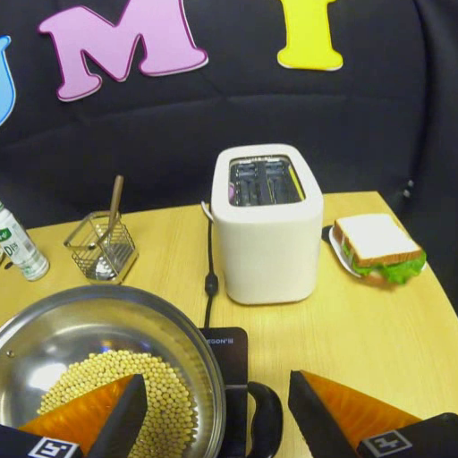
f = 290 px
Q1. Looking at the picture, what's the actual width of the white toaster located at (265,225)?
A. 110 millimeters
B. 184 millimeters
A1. A.

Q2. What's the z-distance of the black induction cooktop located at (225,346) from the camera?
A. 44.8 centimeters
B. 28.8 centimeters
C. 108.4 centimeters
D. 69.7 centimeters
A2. B.

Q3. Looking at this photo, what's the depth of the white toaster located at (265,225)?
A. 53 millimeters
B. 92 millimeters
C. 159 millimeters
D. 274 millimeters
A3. D.

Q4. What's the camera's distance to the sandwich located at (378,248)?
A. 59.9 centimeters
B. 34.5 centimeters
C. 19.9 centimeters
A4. B.

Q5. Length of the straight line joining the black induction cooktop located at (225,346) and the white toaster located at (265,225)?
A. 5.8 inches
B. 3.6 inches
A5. A.

